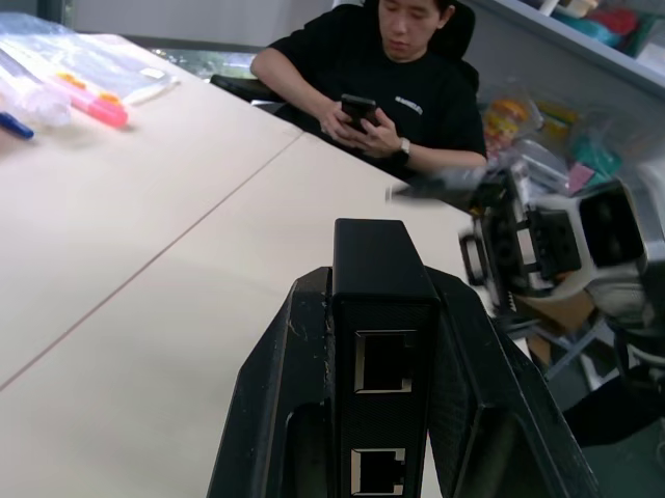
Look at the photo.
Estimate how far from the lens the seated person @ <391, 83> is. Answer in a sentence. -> The range from the camera to the seated person @ <391, 83> is 102.1 centimeters.
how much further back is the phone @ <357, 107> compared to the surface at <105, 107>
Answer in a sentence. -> Subtracting the depth of the surface at <105, 107> from that of the phone @ <357, 107> gives 38.0 centimeters.
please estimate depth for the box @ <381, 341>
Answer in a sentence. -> Measured from the camera, the box @ <381, 341> is 7.3 centimeters away.
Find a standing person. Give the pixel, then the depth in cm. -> I don't see a standing person.
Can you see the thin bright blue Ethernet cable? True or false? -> false
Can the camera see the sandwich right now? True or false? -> false
